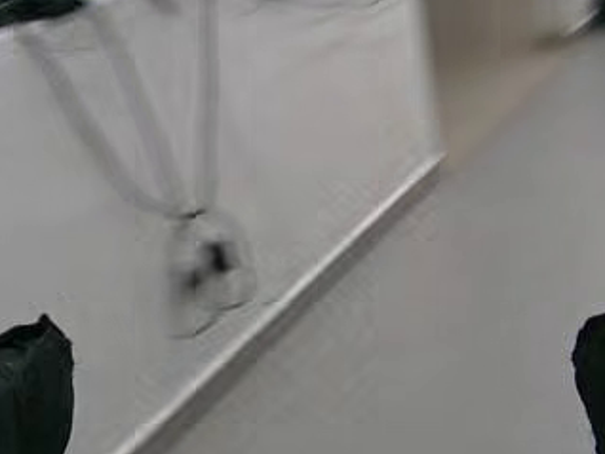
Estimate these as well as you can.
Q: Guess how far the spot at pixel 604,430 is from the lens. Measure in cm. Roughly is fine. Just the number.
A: 10
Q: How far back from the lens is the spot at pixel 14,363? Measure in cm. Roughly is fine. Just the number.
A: 8
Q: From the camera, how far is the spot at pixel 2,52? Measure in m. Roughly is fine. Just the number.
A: 1.10
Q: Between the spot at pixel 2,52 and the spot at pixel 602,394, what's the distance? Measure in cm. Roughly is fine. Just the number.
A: 113
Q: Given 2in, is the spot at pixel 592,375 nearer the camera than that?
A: No.
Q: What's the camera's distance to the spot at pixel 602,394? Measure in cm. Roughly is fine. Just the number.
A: 10
